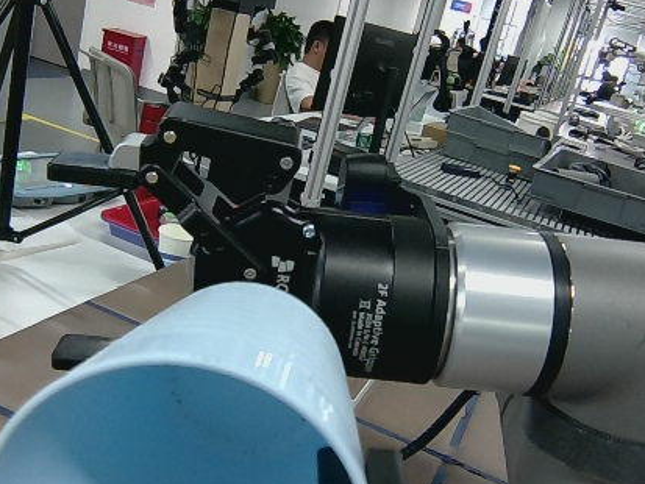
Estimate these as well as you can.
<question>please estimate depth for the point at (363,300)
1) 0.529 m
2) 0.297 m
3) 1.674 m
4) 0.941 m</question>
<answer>2</answer>
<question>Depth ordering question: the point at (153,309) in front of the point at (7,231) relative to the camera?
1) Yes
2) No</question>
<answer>1</answer>
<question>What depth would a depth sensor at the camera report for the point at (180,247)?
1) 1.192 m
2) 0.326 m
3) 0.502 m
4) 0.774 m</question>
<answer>1</answer>
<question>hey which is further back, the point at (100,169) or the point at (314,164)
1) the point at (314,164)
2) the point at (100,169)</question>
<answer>1</answer>
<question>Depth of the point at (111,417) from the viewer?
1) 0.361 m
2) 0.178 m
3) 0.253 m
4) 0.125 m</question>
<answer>2</answer>
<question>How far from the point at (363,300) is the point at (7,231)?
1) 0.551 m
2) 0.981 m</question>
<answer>2</answer>
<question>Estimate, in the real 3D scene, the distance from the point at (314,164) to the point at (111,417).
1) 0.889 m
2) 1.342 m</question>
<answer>2</answer>
